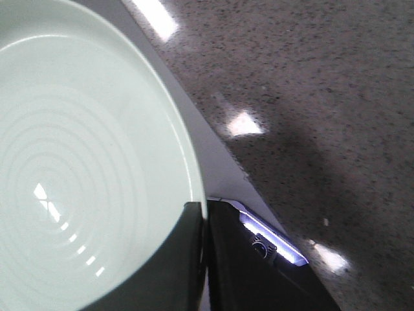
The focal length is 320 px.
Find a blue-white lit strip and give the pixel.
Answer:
(274, 240)

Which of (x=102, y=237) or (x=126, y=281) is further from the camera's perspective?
(x=102, y=237)

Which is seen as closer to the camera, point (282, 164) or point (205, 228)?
point (205, 228)

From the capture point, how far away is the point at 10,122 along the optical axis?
15.8 centimetres

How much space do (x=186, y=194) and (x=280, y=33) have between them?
0.632 feet

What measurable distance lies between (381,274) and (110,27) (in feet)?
0.74

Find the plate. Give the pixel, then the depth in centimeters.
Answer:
(85, 162), 14.7 centimeters

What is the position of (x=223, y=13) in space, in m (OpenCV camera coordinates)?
(0.015, -0.121, 0.295)

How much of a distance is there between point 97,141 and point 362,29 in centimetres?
21.5

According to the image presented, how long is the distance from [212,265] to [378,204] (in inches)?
7.02

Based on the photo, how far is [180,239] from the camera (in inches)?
3.43

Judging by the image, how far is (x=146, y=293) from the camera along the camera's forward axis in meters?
0.06

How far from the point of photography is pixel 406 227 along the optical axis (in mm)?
218

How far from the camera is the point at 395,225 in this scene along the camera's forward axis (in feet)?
0.71

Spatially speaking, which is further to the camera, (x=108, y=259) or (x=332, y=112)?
(x=332, y=112)

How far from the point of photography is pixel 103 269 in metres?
0.14

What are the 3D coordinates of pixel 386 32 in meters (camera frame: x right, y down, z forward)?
(0.134, -0.083, 0.240)

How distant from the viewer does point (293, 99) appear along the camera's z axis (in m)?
0.26

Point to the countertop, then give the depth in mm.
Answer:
(311, 97), 255 mm

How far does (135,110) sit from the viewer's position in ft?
0.46
